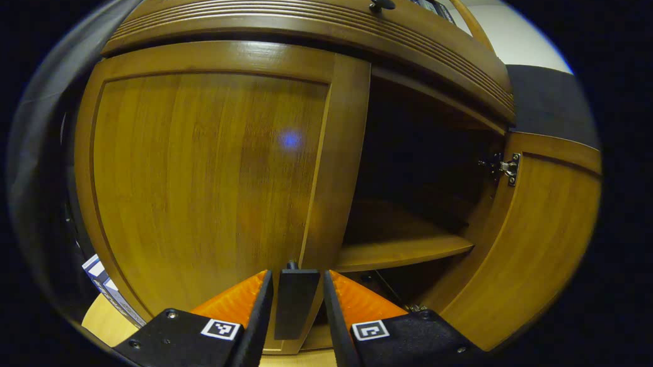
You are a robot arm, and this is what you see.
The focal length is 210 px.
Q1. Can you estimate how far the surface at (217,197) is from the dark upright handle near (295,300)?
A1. roughly 11.7 centimetres

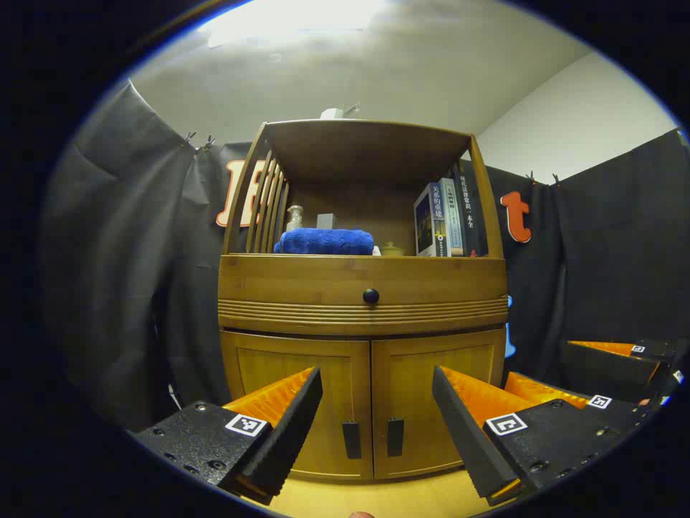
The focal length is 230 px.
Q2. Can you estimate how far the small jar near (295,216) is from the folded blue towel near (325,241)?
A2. roughly 28.1 centimetres

